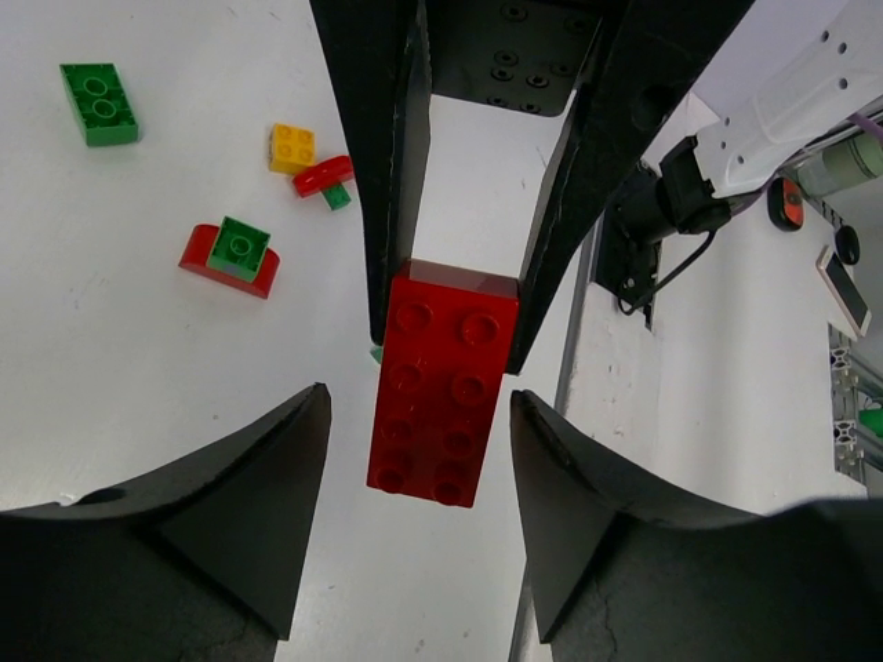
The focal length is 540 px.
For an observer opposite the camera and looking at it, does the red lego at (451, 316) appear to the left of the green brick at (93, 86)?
yes
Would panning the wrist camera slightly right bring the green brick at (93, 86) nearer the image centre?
no
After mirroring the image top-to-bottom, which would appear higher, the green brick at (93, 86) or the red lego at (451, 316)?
the red lego
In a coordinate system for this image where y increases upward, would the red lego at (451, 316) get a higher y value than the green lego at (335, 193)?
no
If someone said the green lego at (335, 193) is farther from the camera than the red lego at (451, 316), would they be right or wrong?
right
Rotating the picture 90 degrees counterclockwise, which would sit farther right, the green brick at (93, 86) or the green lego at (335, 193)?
the green lego
